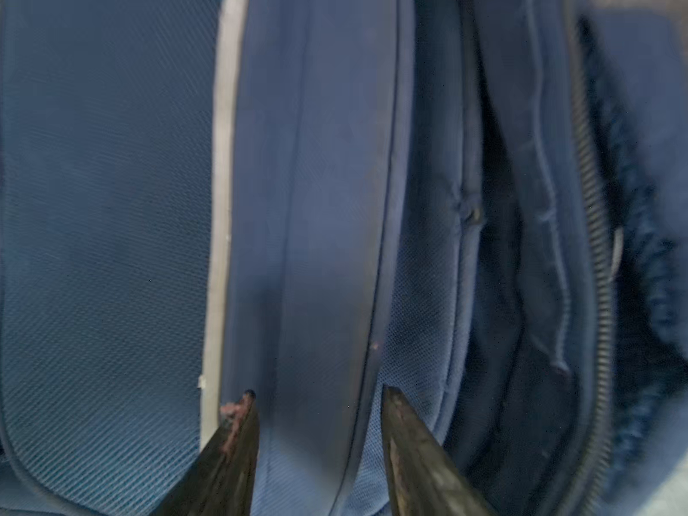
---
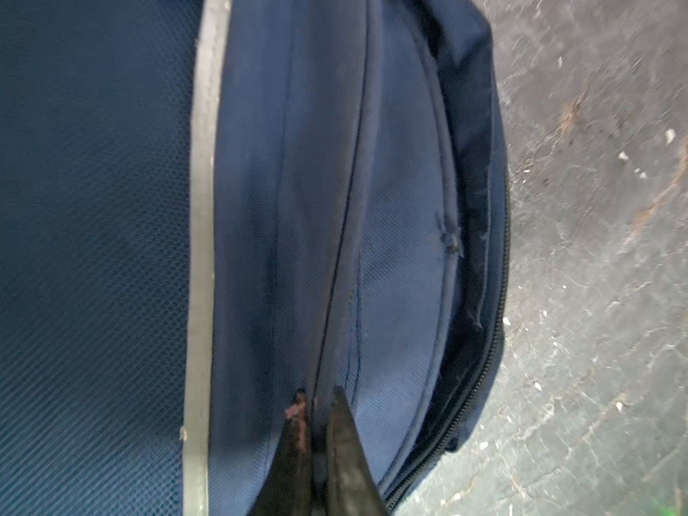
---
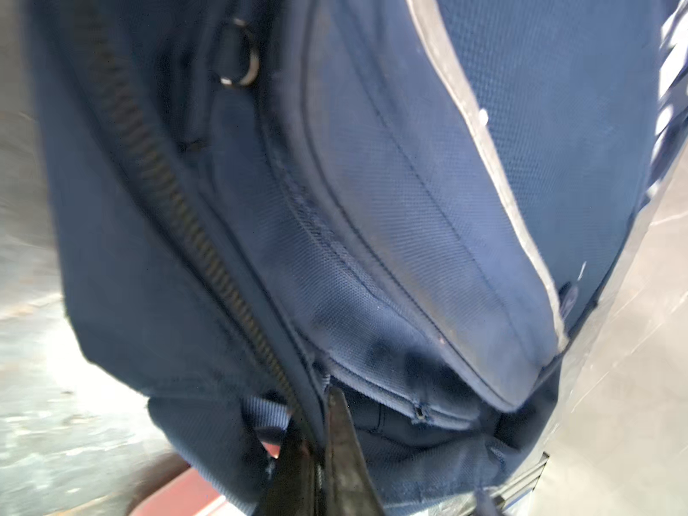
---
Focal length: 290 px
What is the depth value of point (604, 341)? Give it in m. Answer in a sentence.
Measured from the camera, point (604, 341) is 0.636 metres away.
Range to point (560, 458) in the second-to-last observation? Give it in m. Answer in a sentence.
The range from the camera to point (560, 458) in the second-to-last observation is 0.250 metres.
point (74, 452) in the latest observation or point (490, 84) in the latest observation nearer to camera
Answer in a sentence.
Between point (74, 452) in the latest observation and point (490, 84) in the latest observation, the lens is nearest to point (490, 84) in the latest observation.
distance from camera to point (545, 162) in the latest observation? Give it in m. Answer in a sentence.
The camera is separated from point (545, 162) in the latest observation by 0.127 metres.
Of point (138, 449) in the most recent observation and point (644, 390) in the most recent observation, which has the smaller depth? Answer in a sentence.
When point (138, 449) in the most recent observation and point (644, 390) in the most recent observation are compared by distance to the camera, the closer is point (138, 449) in the most recent observation.
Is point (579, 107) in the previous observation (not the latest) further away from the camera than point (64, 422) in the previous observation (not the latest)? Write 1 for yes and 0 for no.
1
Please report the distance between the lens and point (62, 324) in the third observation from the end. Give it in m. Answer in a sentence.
Along the camera's viewing axis, point (62, 324) in the third observation from the end is 0.108 metres out.
